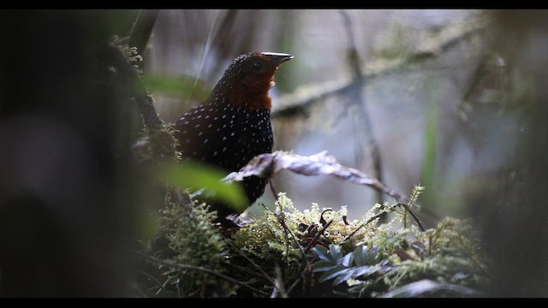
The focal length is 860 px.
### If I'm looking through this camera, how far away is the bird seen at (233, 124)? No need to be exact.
76 cm from the camera.

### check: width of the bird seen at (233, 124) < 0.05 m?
No

